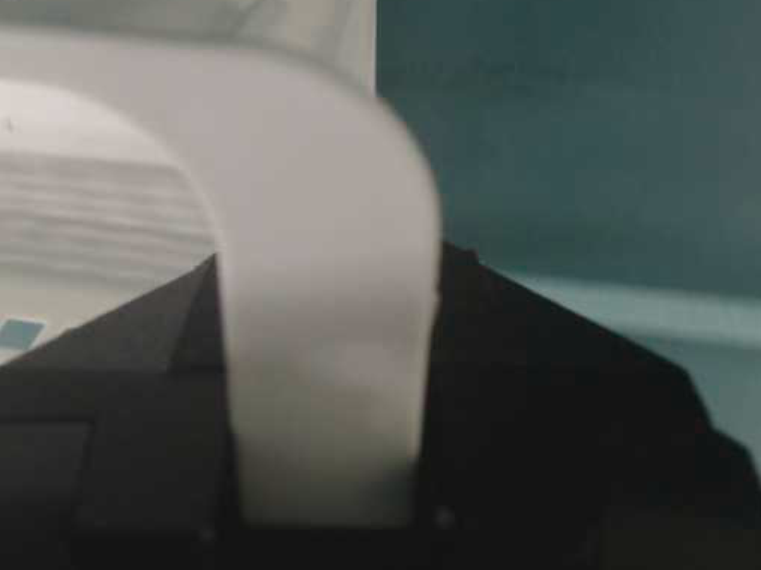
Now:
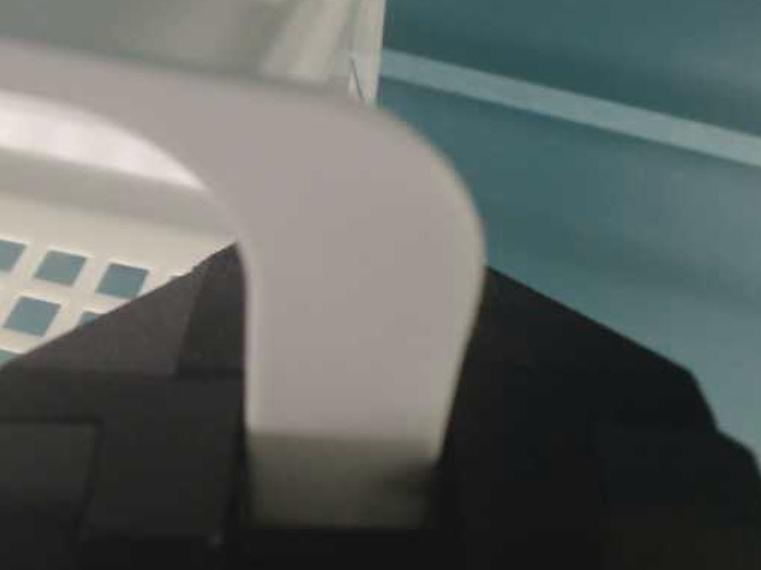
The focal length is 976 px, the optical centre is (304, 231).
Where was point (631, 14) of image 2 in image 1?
[674, 166]
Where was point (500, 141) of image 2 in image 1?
hidden
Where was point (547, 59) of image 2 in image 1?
[538, 252]
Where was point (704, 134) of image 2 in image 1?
out of view
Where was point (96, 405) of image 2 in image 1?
on the gripper
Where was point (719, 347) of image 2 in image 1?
out of view
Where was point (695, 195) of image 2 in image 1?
out of view
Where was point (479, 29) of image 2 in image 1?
hidden
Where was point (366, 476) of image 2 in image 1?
moved
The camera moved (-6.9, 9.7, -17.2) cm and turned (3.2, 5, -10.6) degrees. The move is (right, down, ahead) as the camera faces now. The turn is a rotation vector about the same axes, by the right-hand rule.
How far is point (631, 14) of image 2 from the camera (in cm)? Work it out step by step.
Match in image 1: (674, 166)
Lens distortion: small
Without the rotation = (674, 166) rotated by (-3.2, -5, 10.6) degrees = (580, 281)
Disparity in y = 281 - 14 = 267 px
Pixels from centre = 281 - 231 = 50 px
Depth = (focal length · move down - pixels from centre · move ahead) / disparity = (976 · 9.7 - 50 · (-17.2)) / 267 = (9467.2 - (-860)) / 267 = 10327.2 / 267 = 38.7 cm
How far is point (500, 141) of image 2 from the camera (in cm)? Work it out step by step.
Match in image 1: hidden, so can't triangulate
Depth ≈ 42.8 cm
